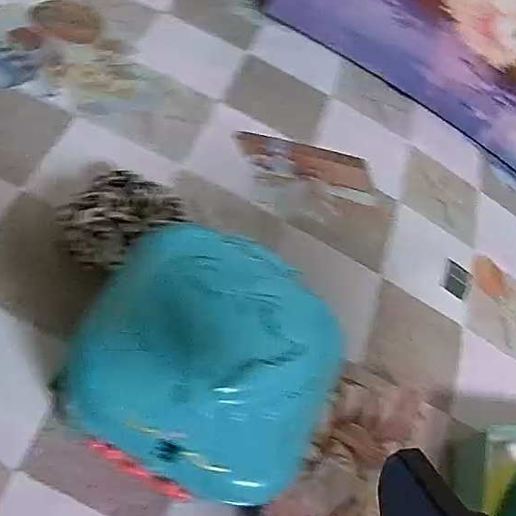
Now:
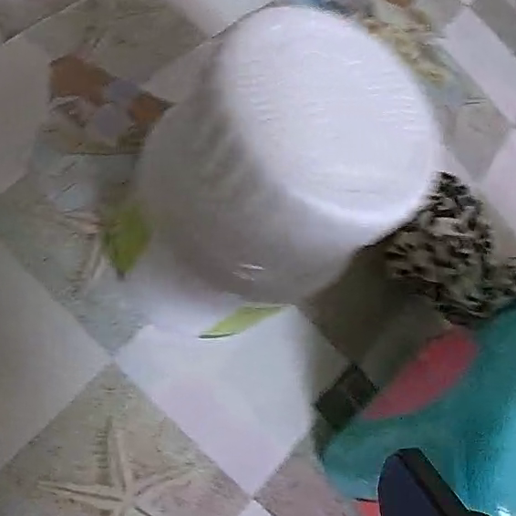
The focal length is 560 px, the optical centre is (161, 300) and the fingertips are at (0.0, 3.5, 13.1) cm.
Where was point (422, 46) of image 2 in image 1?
[112, 68]
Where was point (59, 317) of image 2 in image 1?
out of view
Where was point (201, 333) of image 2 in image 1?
out of view
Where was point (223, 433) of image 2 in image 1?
out of view
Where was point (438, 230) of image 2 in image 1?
[78, 223]
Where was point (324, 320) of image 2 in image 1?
[40, 320]
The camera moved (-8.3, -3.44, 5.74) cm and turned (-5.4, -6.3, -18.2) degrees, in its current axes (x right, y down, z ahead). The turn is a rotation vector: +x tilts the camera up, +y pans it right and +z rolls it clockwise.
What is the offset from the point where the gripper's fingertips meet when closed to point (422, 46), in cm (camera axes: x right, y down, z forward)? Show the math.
In image 1: (112, 68)
Lens distortion: too large to triangulate
Depth ~ 25.2 cm
Right of the camera ~ 13.8 cm
Down from the camera ~ -13.5 cm
From the fingertips = (right, down, depth) - fingertips = (13.8, -13.5, 25.2) - (0.0, 3.5, 13.1) = (13.8, -17.0, 12.1) cm
Between the fingers? no
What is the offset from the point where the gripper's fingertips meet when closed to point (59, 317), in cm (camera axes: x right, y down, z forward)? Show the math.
In image 1: out of view, so can't triangulate
Depth ~ 17.6 cm
Right of the camera = (x - centre x) * depth / focal length = (59 - 161) * 17.6 / 560 = -3.2 cm
Down from the camera = (y - centre y) * depth / focal length = (317 - 300) * 17.6 / 560 = 0.5 cm
From the fingertips = (right, down, depth) - fingertips = (-3.2, 0.5, 17.6) - (0.0, 3.5, 13.1) = (-3.2, -3.0, 4.5) cm
Between the fingers? no
